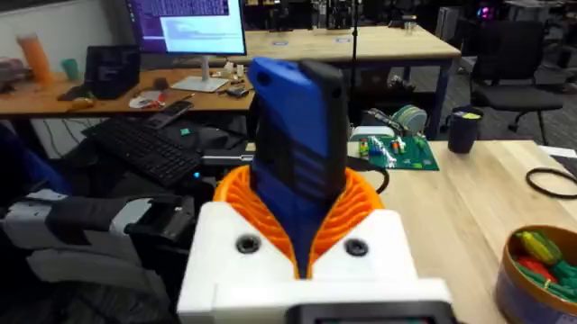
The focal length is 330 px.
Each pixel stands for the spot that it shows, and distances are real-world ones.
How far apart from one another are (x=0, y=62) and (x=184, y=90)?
3.965 ft

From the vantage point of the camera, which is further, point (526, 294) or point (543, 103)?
point (543, 103)

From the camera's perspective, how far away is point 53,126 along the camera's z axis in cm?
243.1

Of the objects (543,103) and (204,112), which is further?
(543,103)

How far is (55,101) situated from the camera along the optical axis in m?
1.60

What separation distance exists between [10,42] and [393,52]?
96.90 inches

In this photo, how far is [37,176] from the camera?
3.823ft

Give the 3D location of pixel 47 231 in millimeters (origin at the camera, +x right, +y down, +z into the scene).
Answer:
(-291, 89, 390)

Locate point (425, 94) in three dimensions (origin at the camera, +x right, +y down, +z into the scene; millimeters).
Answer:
(937, -443, 2330)

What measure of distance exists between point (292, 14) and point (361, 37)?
0.77m

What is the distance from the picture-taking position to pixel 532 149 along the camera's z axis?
2.739 ft

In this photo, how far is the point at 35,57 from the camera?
6.028ft

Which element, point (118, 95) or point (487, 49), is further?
point (487, 49)

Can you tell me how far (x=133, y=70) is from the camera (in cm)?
176.7

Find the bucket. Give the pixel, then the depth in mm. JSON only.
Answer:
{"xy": [541, 269], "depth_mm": 462}

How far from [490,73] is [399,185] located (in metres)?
2.10

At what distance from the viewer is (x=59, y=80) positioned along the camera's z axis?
187.6 centimetres

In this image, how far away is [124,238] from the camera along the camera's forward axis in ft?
1.18
